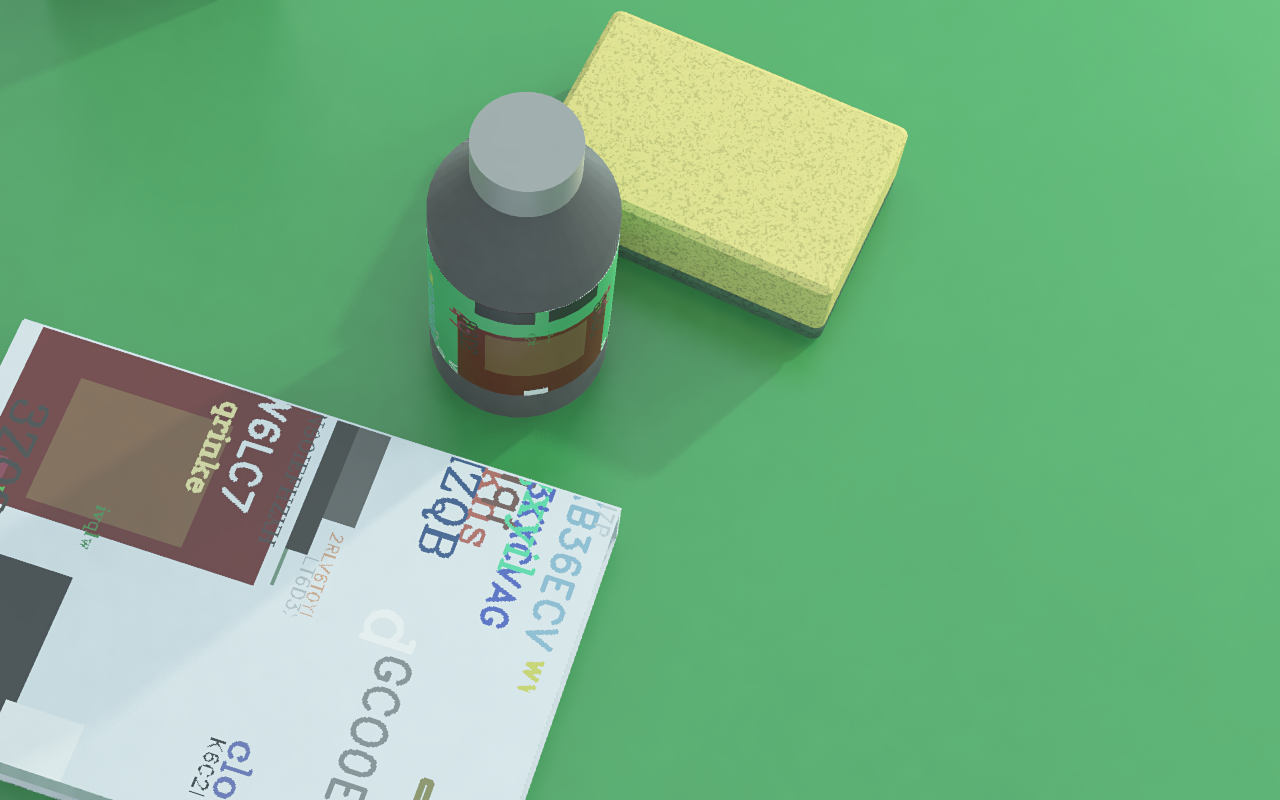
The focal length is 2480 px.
Depth of the bottle at pixel (521, 258) from the viewer?
Close to 65.1 centimetres.

the sponge at pixel (733, 172) further than 100 centimetres from cam
no

How far away from the viewer does the point at (510, 598) sit?
Around 68.1 centimetres.

How far does the point at (974, 170) lie from the point of view of this shot?
77.3 centimetres from the camera.

How far away does the point at (1239, 320) sit from the point where this was shot?
The depth is 75.6 centimetres.

is the camera less than 30 centimetres away from the point at (393, 516)
no

